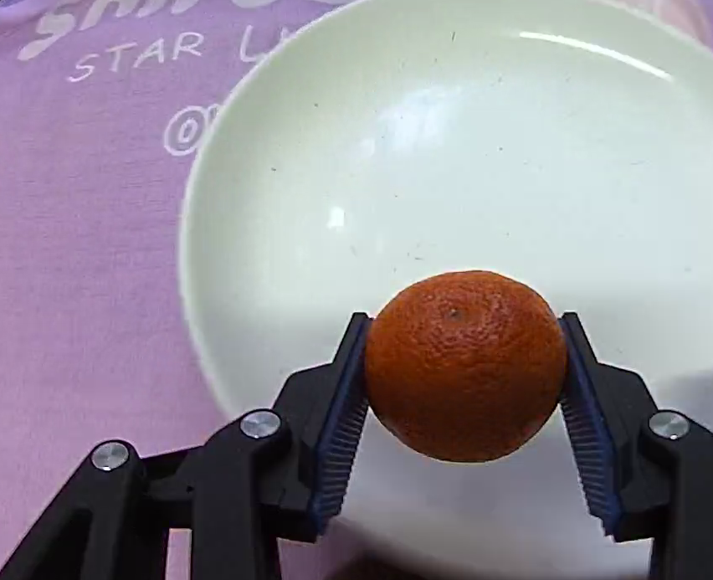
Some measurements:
Question: depth from camera for the white plate near (555, 153)
I need it in centimetres. Just the number.
Answer: 19.9

Question: Looking at this photo, what's the depth of point (275, 117) (centimetres)? Just the number.
Answer: 19.6

Question: Camera distance of the orange mandarin near (467, 366) (centimetres)? Just the number.
Answer: 9.8

Question: What distance is there between point (30, 182) and point (53, 38) (centimetres)? Just the number.
Answer: 12.1

Question: What's the spatial distance between the orange mandarin near (467, 366) and the white plate near (555, 153) (centimetres)? Just the number.
Answer: 13.9

Question: How much is the distance from point (561, 497) to point (571, 53) (centimetres)? Just the number.
Answer: 19.7

Question: farther from camera: point (53, 38) than point (300, 505)? (Y/N)
Answer: Y

Question: How far is it from point (300, 505) over to point (275, 117) (centimetres)? Just the number.
Answer: 16.0

